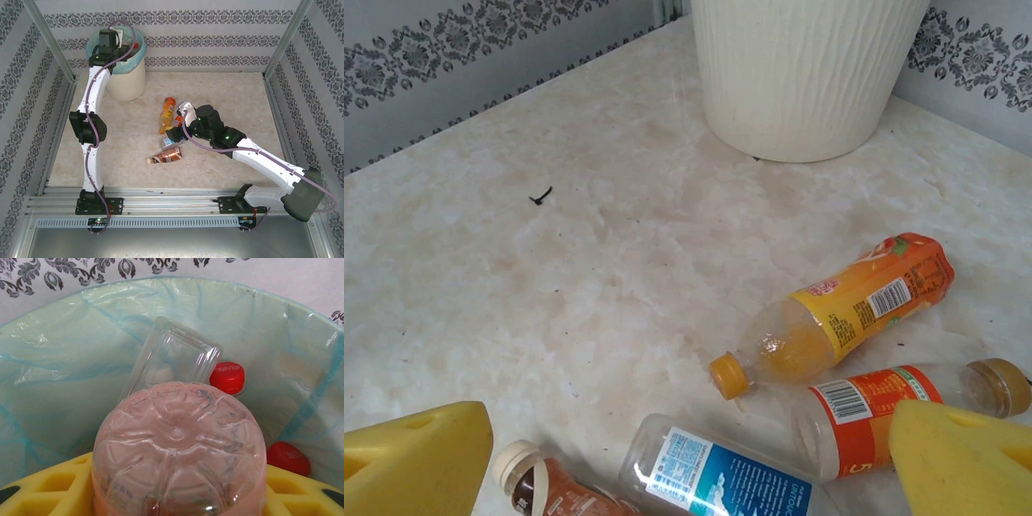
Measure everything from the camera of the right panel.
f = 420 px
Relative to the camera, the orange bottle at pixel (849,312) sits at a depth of 30.4 cm.
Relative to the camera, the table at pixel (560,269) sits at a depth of 41.6 cm.
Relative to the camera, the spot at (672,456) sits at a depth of 25.5 cm.
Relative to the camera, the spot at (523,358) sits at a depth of 36.1 cm.
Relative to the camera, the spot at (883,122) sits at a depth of 51.6 cm.
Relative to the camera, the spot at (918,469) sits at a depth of 8.4 cm.
